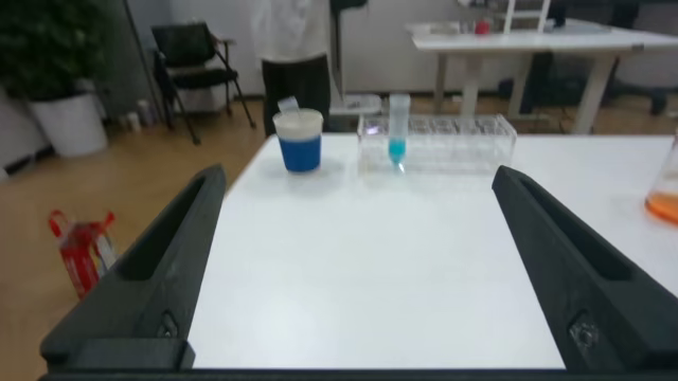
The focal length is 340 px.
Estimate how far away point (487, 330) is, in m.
0.31
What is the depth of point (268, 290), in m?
0.36
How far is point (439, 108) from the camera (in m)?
2.77
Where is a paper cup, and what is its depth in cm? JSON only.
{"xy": [298, 125], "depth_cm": 56.5}
